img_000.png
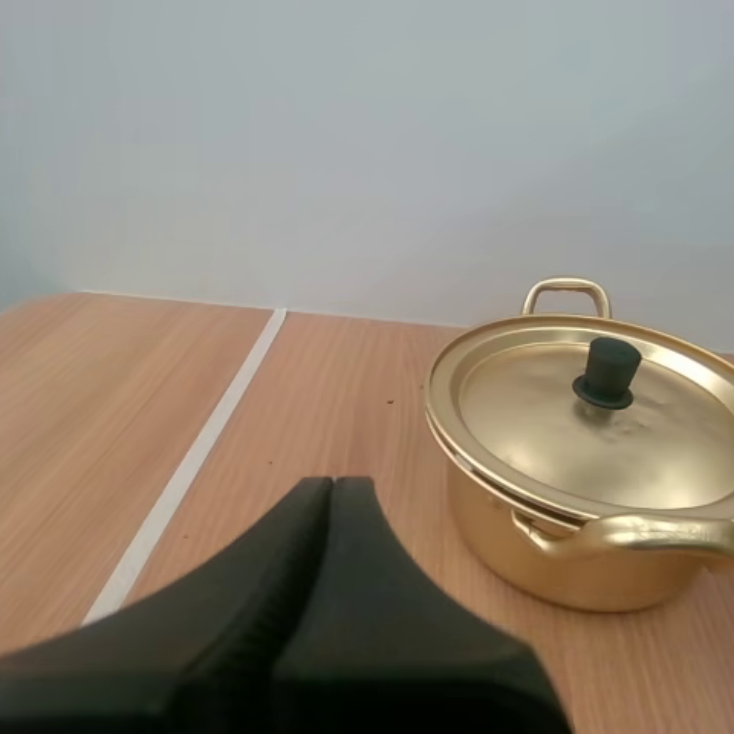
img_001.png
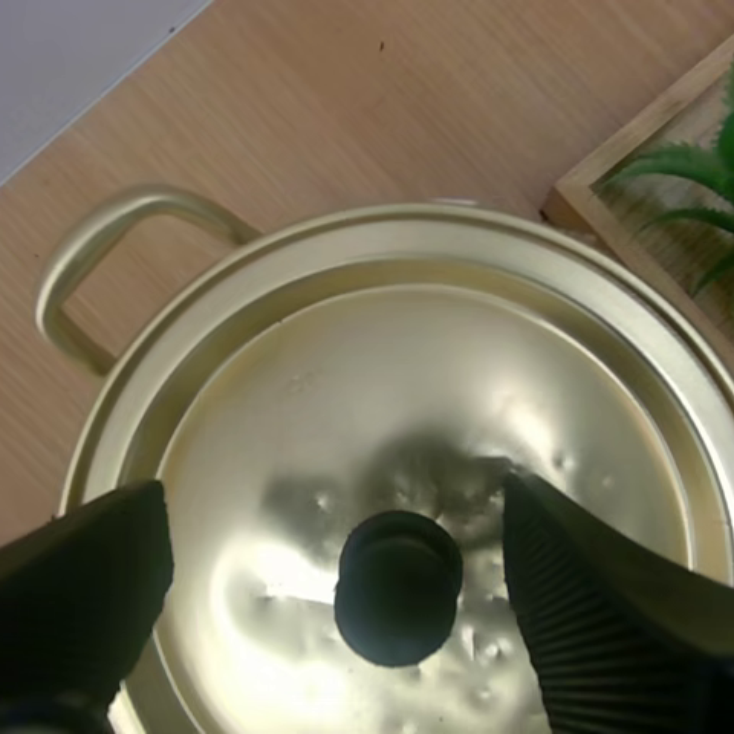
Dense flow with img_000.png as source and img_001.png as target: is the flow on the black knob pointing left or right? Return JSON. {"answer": "left"}
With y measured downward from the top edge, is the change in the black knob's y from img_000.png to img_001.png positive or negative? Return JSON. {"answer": "positive"}
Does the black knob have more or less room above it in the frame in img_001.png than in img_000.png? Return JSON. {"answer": "more"}
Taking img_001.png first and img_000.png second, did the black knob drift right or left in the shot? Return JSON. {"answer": "right"}
